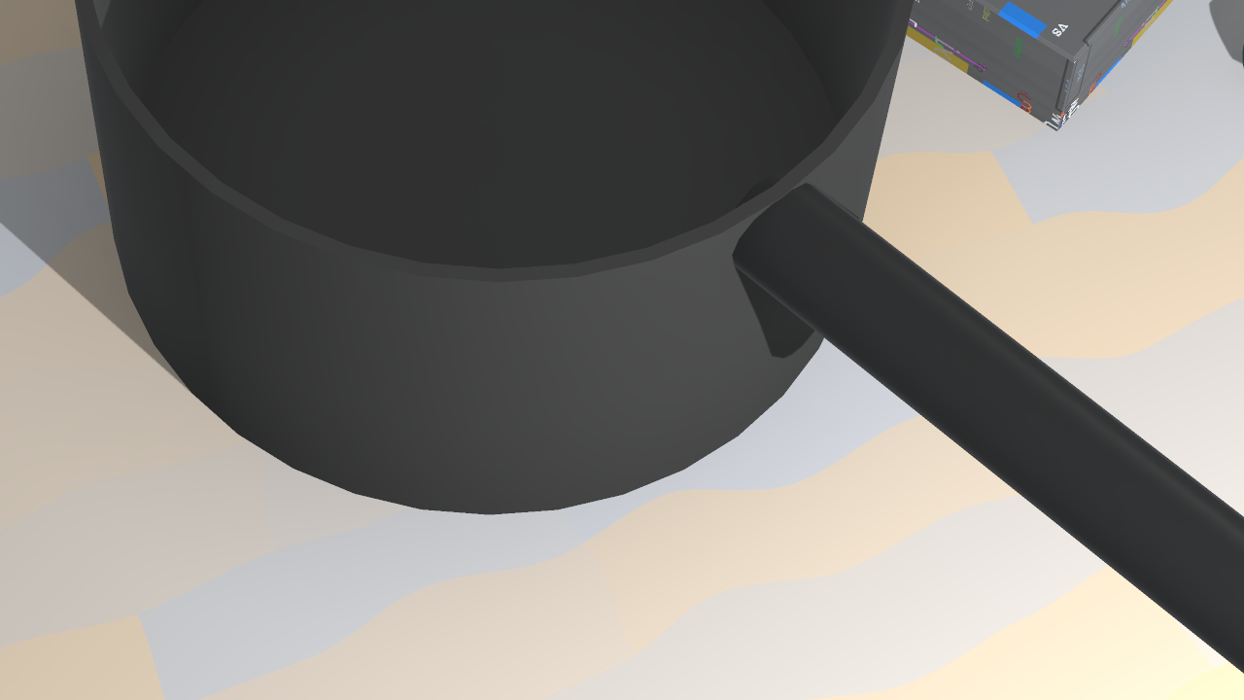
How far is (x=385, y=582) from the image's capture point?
2.663ft

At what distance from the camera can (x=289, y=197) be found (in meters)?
0.855

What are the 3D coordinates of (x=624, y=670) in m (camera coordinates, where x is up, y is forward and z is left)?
(-0.066, 0.804, -0.001)

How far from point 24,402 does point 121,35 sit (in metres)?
0.081

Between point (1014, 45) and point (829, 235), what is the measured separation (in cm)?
13.7

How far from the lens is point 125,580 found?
0.809 meters

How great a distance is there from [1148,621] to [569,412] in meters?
0.131

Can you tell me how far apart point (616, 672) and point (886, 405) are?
0.087 meters

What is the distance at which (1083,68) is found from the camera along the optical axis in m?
0.865

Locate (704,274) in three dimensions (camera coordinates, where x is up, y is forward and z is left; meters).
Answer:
(0.015, 0.758, -0.016)

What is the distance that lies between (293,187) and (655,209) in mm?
79

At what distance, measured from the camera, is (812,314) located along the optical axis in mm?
746

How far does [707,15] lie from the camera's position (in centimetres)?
88.6

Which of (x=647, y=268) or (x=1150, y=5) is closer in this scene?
(x=647, y=268)

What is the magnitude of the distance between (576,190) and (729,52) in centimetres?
5.1

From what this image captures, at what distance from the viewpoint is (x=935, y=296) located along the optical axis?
735 mm

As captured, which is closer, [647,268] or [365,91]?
[647,268]

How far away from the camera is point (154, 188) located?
30.32 inches

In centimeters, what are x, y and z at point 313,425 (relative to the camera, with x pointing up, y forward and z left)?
(-1.5, 80.4, 6.3)

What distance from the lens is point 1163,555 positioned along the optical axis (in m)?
0.696
